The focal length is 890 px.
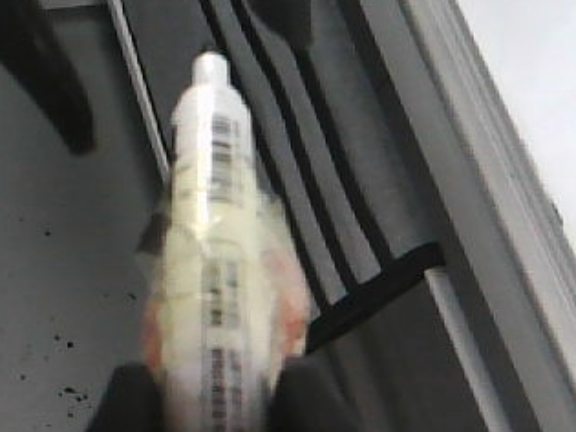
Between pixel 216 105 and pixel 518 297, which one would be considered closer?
pixel 216 105

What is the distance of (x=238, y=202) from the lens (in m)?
0.137

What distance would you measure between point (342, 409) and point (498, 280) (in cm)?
26.3

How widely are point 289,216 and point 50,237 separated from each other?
645mm

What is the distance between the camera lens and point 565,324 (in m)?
0.313

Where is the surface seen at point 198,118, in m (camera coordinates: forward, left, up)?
(0.151, 0.015, 0.017)

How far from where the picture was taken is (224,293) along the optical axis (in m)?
0.120

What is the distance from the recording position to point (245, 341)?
0.115 meters

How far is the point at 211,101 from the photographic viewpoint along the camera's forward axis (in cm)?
15.4

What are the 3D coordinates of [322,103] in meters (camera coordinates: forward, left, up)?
(0.483, -0.019, 0.061)

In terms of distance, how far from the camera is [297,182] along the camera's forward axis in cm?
52.1

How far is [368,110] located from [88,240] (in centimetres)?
73.6

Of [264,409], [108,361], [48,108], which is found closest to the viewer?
[264,409]

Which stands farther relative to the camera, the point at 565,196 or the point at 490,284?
the point at 490,284

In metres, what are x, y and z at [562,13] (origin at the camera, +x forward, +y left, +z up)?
(0.320, -0.095, 0.071)

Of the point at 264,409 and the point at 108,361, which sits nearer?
the point at 264,409

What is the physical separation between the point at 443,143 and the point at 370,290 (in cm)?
13.0

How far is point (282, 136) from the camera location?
1.728 ft

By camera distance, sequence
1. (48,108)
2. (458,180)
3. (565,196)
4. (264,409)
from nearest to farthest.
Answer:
(264,409) → (48,108) → (565,196) → (458,180)

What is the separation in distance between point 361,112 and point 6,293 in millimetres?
728

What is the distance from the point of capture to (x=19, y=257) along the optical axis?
108.5 centimetres

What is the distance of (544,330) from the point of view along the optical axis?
0.319 metres

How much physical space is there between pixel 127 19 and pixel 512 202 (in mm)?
522
